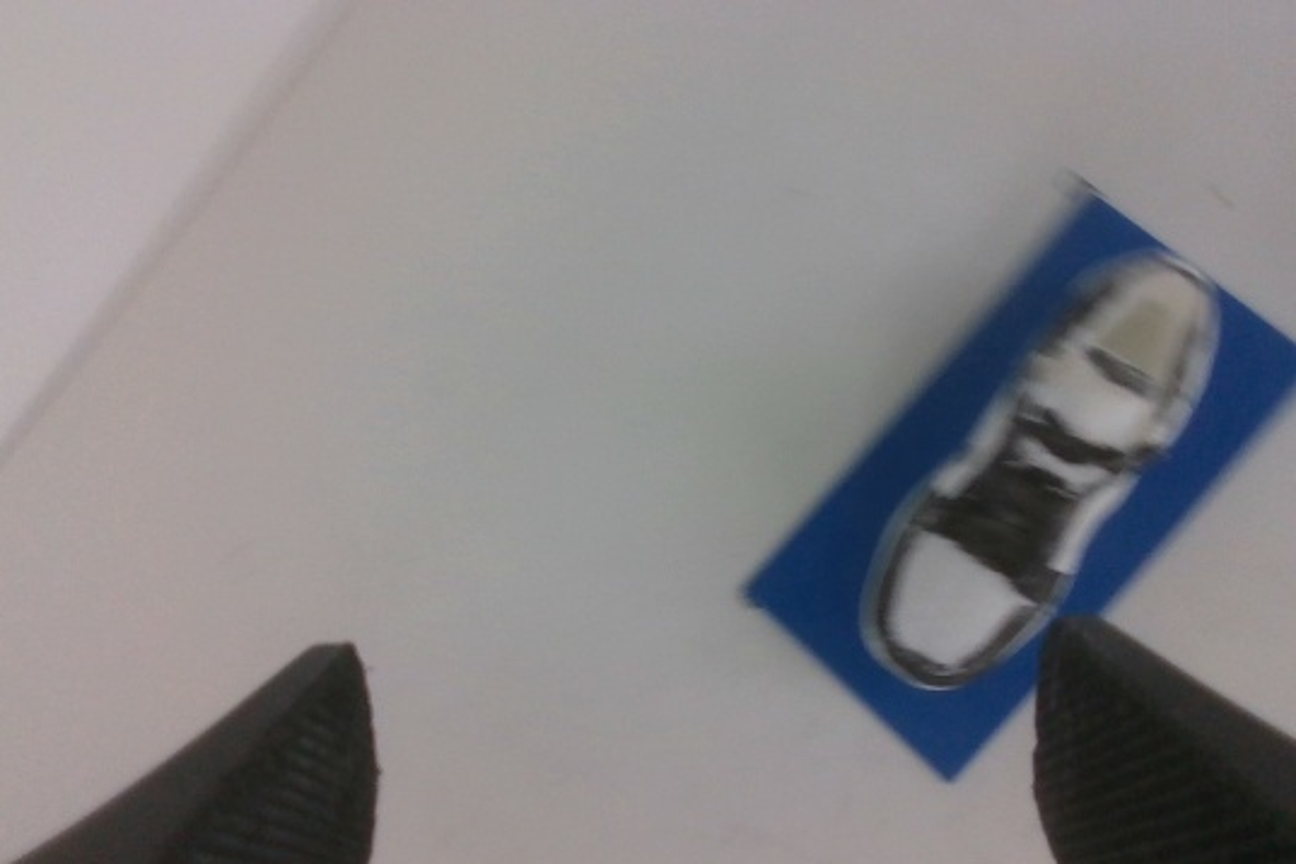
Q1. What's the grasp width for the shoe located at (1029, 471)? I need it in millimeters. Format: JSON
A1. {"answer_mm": 47}

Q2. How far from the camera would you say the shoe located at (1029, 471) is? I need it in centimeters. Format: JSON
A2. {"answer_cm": 33.4}

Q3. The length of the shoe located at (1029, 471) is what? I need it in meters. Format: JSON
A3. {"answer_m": 0.155}

